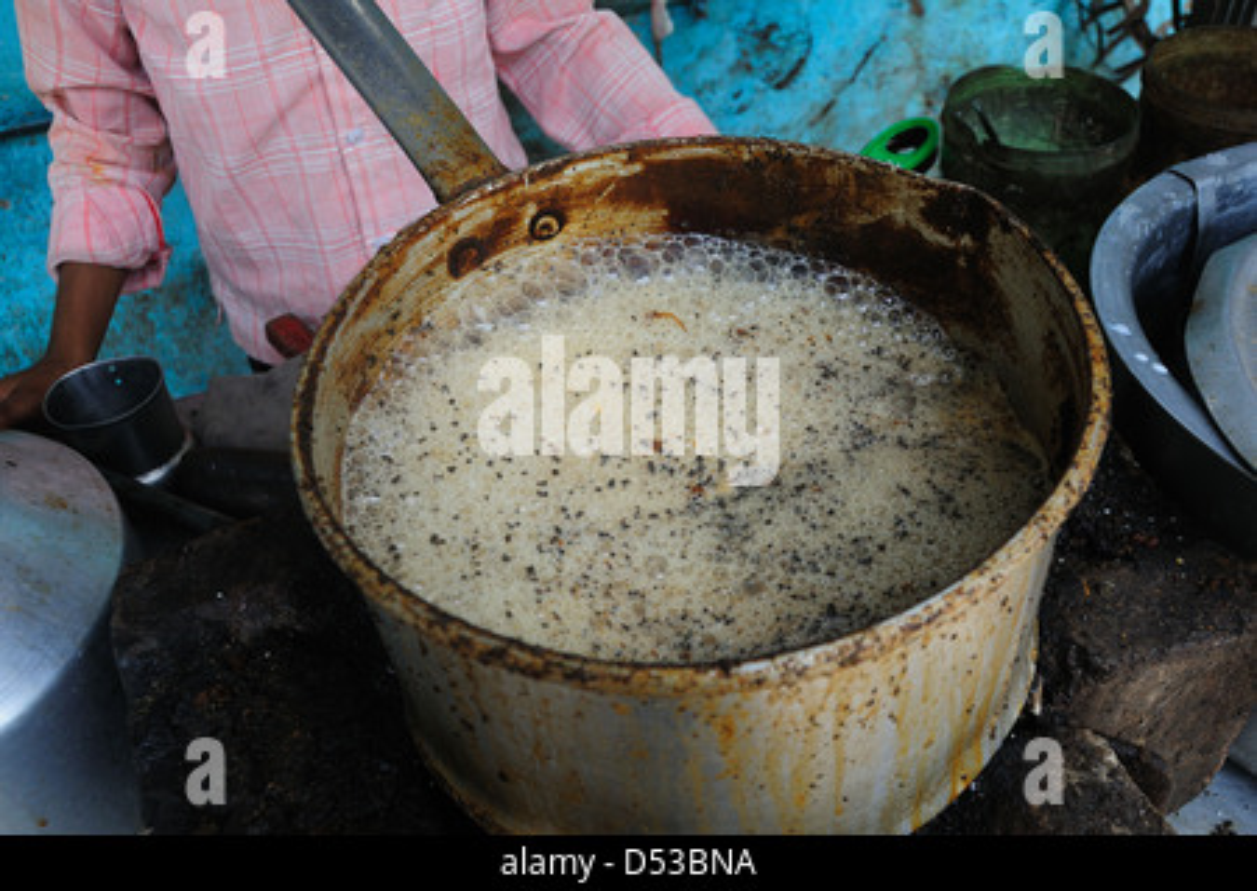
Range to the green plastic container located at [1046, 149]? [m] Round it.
Approx. 1.04 m

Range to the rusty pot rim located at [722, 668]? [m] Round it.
Approx. 0.43 m

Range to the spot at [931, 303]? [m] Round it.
Approx. 0.62 m

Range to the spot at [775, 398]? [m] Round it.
Approx. 0.59 m

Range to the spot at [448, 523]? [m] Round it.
Approx. 0.56 m

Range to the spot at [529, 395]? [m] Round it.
Approx. 0.61 m

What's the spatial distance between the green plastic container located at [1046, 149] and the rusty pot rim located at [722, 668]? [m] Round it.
Approx. 0.71 m

